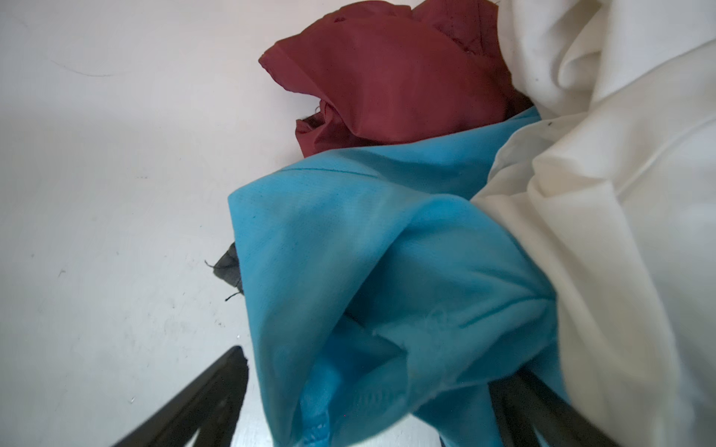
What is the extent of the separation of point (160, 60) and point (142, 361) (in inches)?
9.35

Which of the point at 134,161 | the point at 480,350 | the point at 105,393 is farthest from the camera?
the point at 134,161

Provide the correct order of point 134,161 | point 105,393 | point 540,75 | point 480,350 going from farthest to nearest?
point 134,161 → point 105,393 → point 540,75 → point 480,350

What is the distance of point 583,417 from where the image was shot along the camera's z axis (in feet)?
0.200

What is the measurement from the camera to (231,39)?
0.778 feet

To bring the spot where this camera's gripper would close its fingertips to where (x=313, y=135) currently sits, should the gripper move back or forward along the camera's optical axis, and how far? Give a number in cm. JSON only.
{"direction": "forward", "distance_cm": 8.8}

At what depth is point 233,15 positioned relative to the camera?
24.5cm

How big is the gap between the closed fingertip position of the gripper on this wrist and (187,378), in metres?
0.150

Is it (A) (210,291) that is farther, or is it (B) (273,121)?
(B) (273,121)

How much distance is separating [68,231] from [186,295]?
0.106 metres

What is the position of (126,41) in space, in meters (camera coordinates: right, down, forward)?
(-0.222, -0.154, 0.234)

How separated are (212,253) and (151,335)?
0.064 meters

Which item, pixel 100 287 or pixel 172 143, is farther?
pixel 172 143

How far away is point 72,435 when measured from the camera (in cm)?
16.1

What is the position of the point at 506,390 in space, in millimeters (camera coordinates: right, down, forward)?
(44, 50, 77)

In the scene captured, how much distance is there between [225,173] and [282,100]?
0.076m

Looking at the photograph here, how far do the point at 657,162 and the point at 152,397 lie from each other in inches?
10.79

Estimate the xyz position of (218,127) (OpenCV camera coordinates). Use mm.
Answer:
(-124, -72, 214)

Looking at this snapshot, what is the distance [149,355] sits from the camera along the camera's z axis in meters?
0.172

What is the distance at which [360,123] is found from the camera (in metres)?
0.183

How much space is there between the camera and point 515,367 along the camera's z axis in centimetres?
7.4

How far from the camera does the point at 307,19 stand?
0.246m

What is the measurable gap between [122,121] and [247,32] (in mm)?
133

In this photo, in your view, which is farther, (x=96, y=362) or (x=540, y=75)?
(x=96, y=362)

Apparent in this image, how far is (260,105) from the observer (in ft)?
0.719

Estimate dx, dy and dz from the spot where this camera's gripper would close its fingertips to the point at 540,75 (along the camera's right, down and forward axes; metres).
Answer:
(0.087, -0.115, 0.028)

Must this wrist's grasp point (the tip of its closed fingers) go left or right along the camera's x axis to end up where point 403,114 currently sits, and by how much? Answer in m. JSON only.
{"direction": "right", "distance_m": 0.030}
